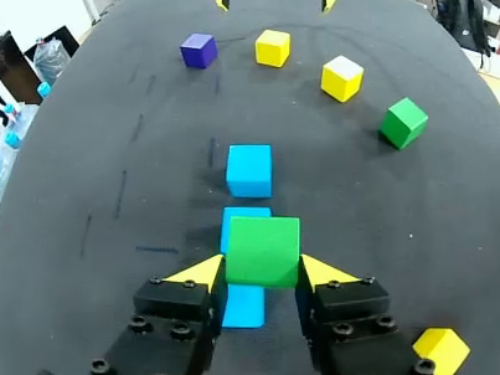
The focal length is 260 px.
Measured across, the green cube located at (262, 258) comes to 3.0 centimetres.
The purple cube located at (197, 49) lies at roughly 26.9 centimetres from the camera.
